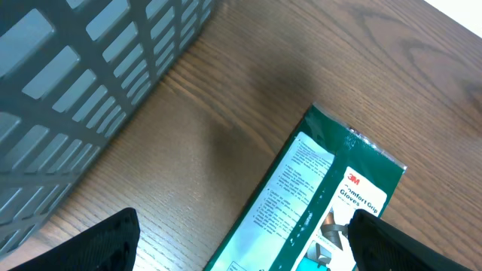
Left/right direction to push the package @ (334, 175) to the grey basket @ (89, 50): left.
toward the grey basket @ (89, 50), the camera-relative depth direction for the package @ (334, 175): closer
Vertical direction in the photo, the grey basket @ (89, 50) to the package @ (334, 175): down.
